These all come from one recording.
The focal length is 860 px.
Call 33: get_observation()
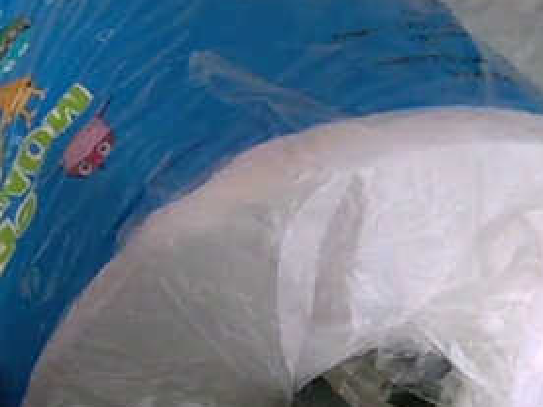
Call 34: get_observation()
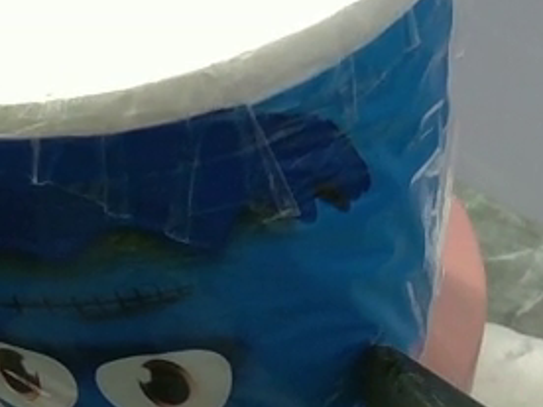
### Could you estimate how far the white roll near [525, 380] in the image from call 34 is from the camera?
50.3 cm

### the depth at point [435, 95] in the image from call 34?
12.5 cm

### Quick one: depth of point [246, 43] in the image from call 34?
10.0 cm

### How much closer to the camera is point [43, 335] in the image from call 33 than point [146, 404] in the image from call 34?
2.3 cm

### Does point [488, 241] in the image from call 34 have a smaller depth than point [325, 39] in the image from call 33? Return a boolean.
False

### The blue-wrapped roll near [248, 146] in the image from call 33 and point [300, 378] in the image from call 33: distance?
3.3 cm

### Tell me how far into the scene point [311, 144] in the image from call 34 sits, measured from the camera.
10.9 cm

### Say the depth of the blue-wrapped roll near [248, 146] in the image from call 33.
10.1 cm

